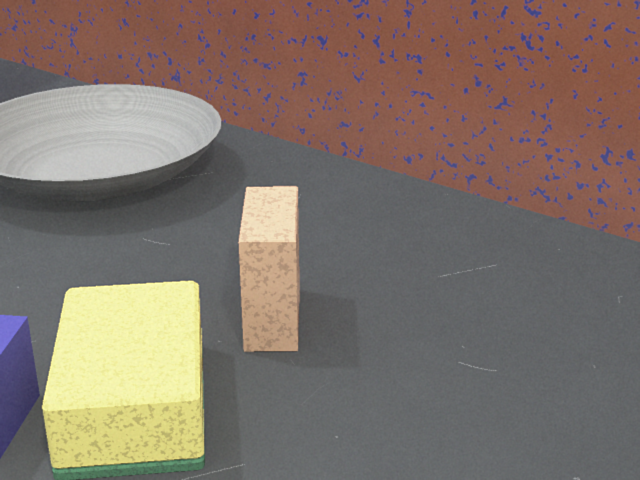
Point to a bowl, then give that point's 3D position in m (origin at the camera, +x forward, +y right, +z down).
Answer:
(101, 140), at (0.803, -0.168, -0.076)

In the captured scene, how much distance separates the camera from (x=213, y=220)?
2.269 ft

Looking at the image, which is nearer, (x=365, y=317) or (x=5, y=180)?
(x=365, y=317)

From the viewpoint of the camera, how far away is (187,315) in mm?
508

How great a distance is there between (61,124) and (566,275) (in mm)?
406

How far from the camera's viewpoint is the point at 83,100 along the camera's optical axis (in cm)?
81.7

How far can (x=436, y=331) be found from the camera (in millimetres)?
569

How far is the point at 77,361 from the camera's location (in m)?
0.473

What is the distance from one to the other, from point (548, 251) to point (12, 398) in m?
0.335

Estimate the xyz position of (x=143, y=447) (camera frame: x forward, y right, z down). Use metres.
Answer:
(0.458, -0.077, 0.091)

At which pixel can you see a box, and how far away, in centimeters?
(270, 269), 52.9 centimeters

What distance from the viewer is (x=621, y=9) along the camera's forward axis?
0.749m

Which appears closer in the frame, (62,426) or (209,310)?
(62,426)

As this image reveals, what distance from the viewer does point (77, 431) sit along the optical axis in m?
0.450

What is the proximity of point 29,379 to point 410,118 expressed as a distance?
1.584 feet

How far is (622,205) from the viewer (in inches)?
31.77

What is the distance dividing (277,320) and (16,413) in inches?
5.39

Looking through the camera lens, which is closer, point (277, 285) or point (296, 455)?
point (296, 455)

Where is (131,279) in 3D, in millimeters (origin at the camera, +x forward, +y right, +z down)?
(622, -112, 23)
